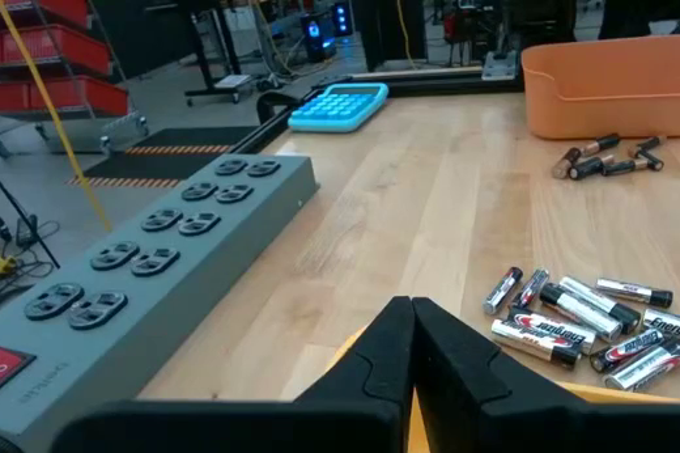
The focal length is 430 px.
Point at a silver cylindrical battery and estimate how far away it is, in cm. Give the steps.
Location: (555, 296)
Opposite edges: (543, 289), (618, 334)
Apparent size = sqrt((618 - 543)**2 + (334 - 289)**2) = 87 px
True size ~ 4.9 cm
Depth = focal length * true size / apparent size = 430 * 4.9 / 87 = 24.2 cm
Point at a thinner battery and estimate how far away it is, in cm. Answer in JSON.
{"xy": [547, 346], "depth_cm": 23.5}
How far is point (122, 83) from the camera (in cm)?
381.0
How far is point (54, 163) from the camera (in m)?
3.407
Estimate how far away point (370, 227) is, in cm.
38.1
